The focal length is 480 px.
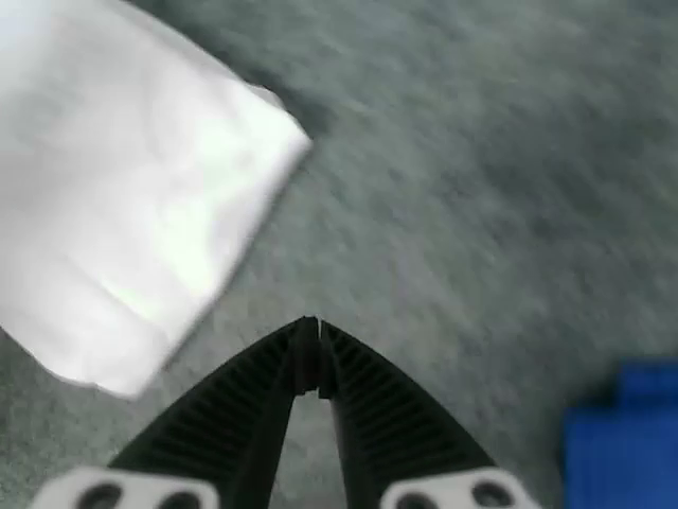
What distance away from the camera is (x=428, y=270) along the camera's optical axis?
239 millimetres

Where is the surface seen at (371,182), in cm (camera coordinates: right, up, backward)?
(1.1, 3.4, -22.7)

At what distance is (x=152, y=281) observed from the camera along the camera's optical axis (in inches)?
9.18

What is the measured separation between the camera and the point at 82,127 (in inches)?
8.42

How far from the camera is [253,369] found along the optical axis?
10.9 cm

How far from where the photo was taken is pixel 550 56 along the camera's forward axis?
0.216 meters

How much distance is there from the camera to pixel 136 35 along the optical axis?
0.206 metres

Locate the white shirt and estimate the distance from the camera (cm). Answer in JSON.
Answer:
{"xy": [127, 200], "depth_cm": 22.2}

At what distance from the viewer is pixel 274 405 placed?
0.330ft

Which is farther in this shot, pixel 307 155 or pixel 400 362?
pixel 400 362

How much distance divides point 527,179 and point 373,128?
7.8 centimetres

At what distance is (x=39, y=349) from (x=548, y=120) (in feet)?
0.888

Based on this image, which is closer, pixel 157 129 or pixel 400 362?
pixel 157 129

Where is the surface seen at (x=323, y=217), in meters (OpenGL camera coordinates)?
(-0.012, 0.018, -0.230)

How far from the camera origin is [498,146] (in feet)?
0.739

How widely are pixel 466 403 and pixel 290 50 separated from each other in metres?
0.198

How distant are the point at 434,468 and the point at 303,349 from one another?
0.050 meters
